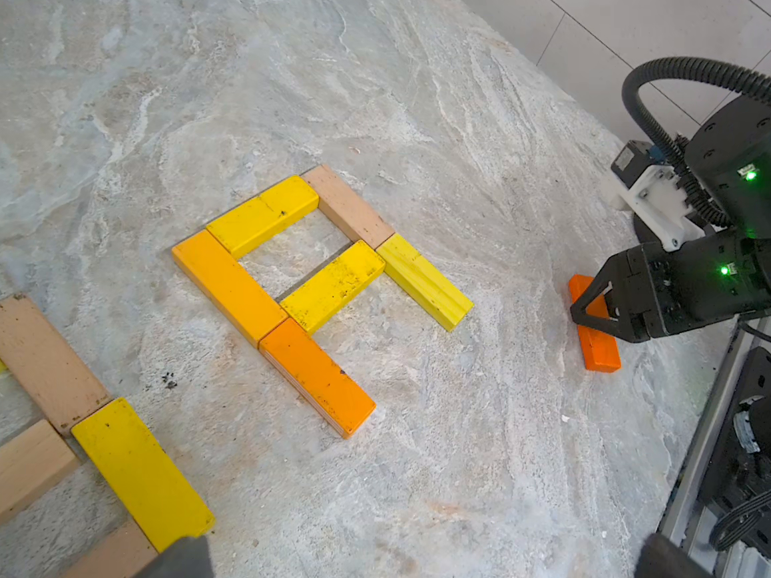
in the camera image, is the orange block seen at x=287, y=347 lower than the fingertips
No.
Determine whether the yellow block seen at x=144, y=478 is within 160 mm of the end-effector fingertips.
No
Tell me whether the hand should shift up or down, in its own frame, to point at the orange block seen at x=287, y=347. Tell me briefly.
Move the gripper down.
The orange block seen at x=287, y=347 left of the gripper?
Yes
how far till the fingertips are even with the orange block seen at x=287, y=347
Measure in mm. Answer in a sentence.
Along the tool axis, the orange block seen at x=287, y=347 sits beyond the tool tip by 197 mm.
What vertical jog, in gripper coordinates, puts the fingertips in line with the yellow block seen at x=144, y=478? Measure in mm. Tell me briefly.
The gripper should go 108 mm down.
